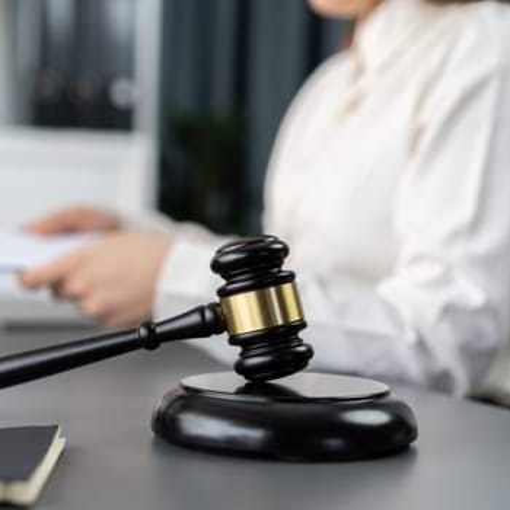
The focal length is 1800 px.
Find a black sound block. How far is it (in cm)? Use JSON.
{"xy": [286, 418], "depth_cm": 78.5}
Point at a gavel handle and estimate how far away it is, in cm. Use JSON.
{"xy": [45, 362], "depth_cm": 83.2}
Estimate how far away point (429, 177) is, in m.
1.196
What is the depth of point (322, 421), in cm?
78.6
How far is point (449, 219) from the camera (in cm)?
116.7
